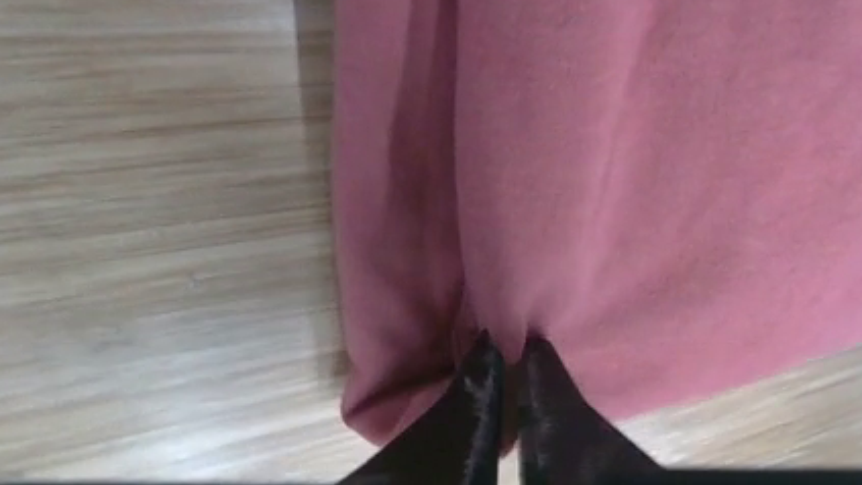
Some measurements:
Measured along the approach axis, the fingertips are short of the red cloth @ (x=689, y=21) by 46 millimeters.
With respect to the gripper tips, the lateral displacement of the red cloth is 33 millimeters to the right.
